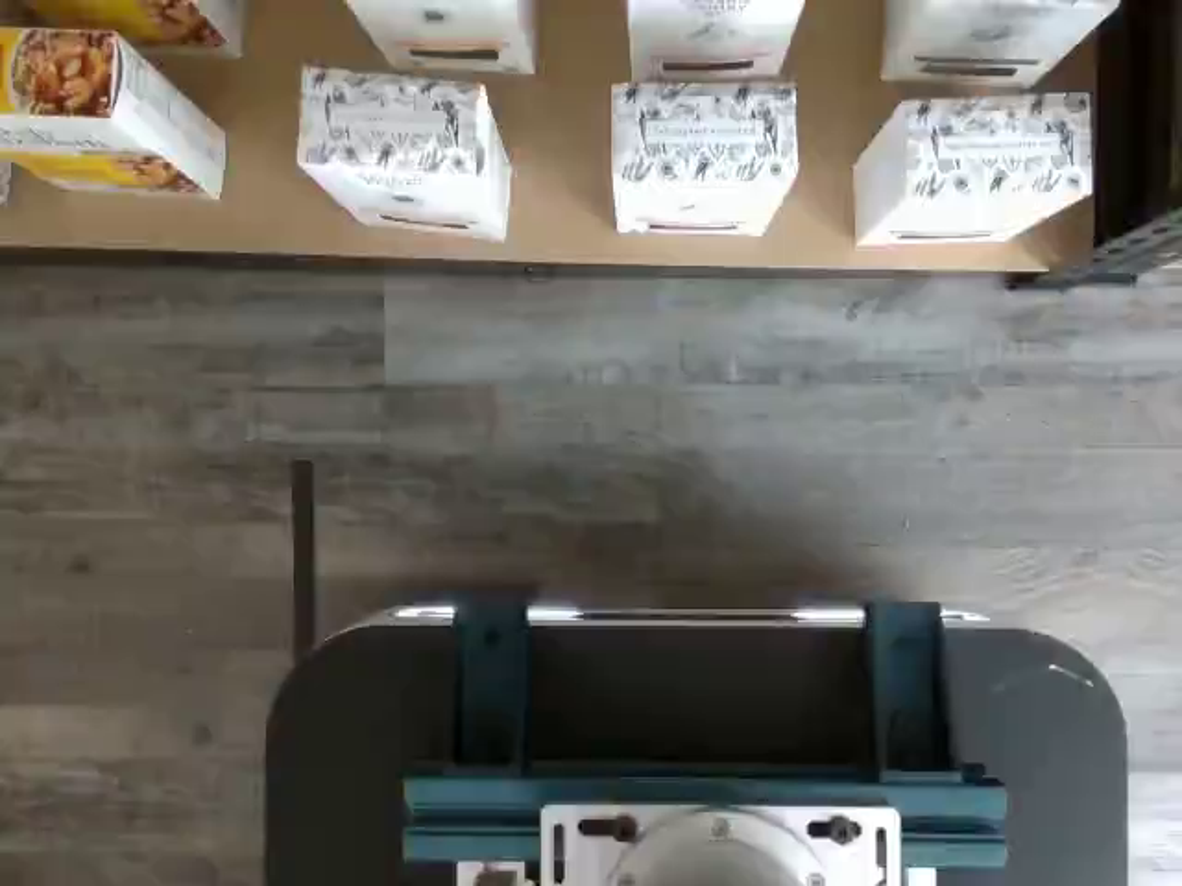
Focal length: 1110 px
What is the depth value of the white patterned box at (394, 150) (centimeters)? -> 74.3cm
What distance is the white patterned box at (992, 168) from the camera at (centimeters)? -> 73.3cm
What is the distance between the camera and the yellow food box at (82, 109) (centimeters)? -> 73.2cm
